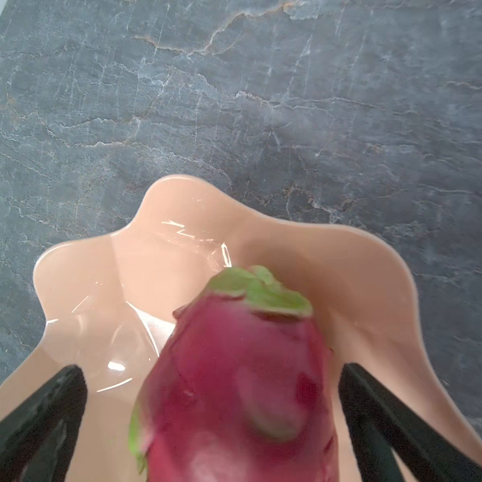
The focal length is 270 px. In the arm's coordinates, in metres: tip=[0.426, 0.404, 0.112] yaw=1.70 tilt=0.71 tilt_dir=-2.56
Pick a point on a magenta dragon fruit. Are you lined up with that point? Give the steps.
Magenta dragon fruit: at (231, 419)
Spot straight below the gripper: (210, 384)
Gap right in the picture ≈ 0.008 m
Gap up in the picture ≈ -0.009 m
Picture right, in the arm's axes = (cos(yaw), sin(yaw)) = (cos(1.70), sin(1.70)) = (-0.129, 0.992)
Picture up, in the arm's axes = (-sin(yaw), cos(yaw)) = (-0.992, -0.129)
Move = gap right · picture right + gap up · picture up = 0.008 · (-0.129, 0.992) + (-0.009) · (-0.992, -0.129) = (0.008, 0.009) m
Target = tip + move = (0.426, 0.404) + (0.008, 0.009) = (0.434, 0.413) m
Length of the move = √(0.008² + 0.009²) = 0.012 m
Lined up (within 0.02 m)? 0.012 < 0.02, so yes
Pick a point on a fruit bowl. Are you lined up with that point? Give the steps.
Fruit bowl: at (113, 282)
Spot straight below the gripper: (210, 384)
Gap right in the picture ≈ -0.098 m
Gap up in the picture ≈ 0.033 m
Picture right, in the arm's axes = (cos(yaw), sin(yaw)) = (cos(1.70), sin(1.70)) = (-0.129, 0.992)
Picture up, in the arm's axes = (-sin(yaw), cos(yaw)) = (-0.992, -0.129)
Move = gap right · picture right + gap up · picture up = -0.098 · (-0.129, 0.992) + 0.033 · (-0.992, -0.129) = (-0.020, -0.101) m
Target = tip + move = (0.426, 0.404) + (-0.020, -0.101) = (0.406, 0.303) m
Length of the move = √((-0.020)² + (-0.101)²) = 0.103 m
Lined up (within 0.02 m)? 0.103 ≥ 0.02, so no
